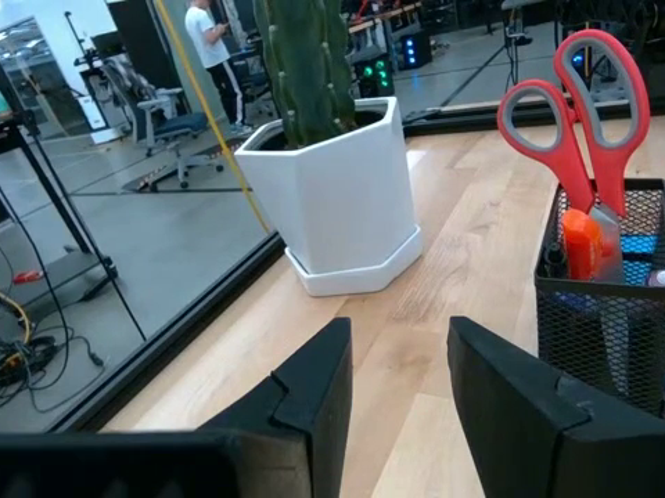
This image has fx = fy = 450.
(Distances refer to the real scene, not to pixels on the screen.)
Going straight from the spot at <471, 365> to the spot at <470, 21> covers 5.882 m.
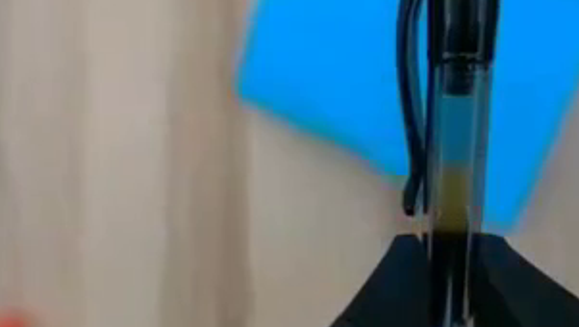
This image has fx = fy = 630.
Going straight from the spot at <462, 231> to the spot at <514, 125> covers 0.050 m.
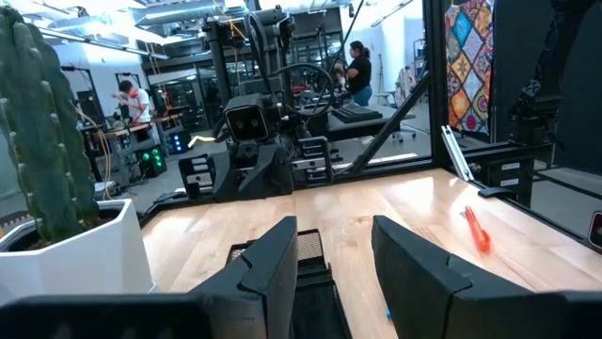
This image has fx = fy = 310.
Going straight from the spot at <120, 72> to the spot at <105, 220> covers 5.226 m.
